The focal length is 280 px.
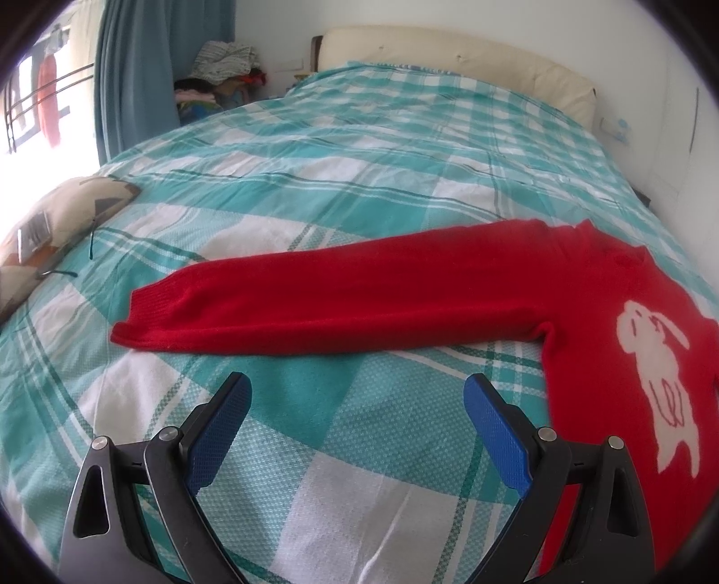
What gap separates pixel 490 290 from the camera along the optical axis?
19.6 centimetres

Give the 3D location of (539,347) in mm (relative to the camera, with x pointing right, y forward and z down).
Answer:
(133, 167, 36)

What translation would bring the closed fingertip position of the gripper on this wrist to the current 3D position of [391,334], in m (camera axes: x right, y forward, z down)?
(0.022, 0.037, -0.013)

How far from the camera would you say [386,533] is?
0.294ft

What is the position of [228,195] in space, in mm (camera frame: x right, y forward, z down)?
(-154, 295, -124)

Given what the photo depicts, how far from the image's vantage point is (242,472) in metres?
0.110

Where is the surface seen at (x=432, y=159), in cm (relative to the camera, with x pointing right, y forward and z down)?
(12.1, 38.8, -21.9)

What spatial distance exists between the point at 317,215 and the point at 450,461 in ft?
0.753

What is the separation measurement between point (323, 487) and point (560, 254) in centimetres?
28.9

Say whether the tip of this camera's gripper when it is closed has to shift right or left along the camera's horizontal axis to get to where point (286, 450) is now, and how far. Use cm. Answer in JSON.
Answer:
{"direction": "left", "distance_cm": 3.4}

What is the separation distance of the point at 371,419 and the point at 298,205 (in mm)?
220

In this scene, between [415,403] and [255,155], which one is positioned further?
[255,155]

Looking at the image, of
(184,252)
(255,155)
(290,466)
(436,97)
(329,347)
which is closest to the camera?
(290,466)

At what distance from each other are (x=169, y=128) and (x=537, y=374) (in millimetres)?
1906

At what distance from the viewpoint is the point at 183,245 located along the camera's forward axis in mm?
226

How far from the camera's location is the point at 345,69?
110.6 cm

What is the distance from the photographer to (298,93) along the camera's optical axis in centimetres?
114.3

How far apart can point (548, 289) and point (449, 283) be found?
9.2cm

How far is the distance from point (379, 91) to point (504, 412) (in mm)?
1357

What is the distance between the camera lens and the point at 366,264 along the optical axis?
0.207m

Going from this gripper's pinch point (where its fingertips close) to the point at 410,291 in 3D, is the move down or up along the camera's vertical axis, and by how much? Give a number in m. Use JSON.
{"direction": "up", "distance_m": 0.039}

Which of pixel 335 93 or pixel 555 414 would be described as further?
pixel 335 93

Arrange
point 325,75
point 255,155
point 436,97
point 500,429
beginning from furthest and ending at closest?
1. point 325,75
2. point 436,97
3. point 255,155
4. point 500,429

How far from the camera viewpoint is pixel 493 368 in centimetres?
16.0

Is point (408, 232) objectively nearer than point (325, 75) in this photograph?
Yes

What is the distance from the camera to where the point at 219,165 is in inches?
14.97

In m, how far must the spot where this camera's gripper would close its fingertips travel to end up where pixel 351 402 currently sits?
0.021
